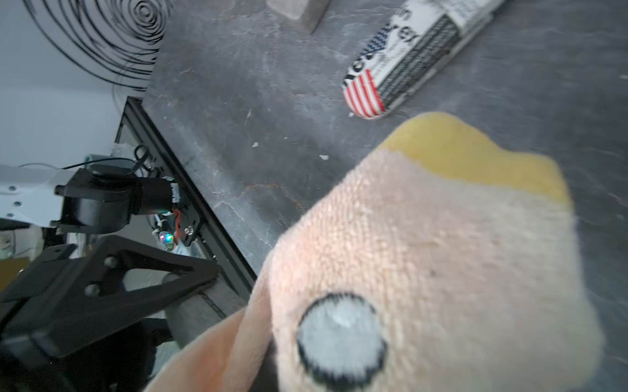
the spot at pixel (267, 193) depth: 31.3 centimetres
the spot at pixel (476, 65) distance from lens: 18.9 centimetres
depth at the spot at pixel (109, 270): 13.1 centimetres
